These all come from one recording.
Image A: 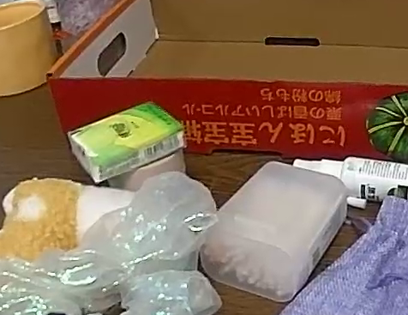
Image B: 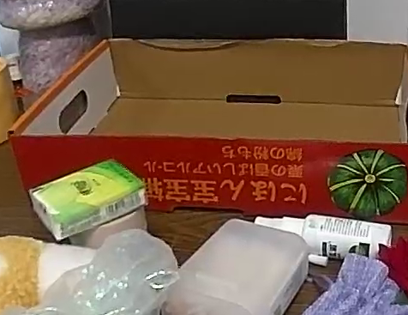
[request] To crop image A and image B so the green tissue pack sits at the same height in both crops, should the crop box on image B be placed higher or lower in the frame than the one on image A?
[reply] Lower.
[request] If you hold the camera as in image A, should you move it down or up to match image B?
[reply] Up.
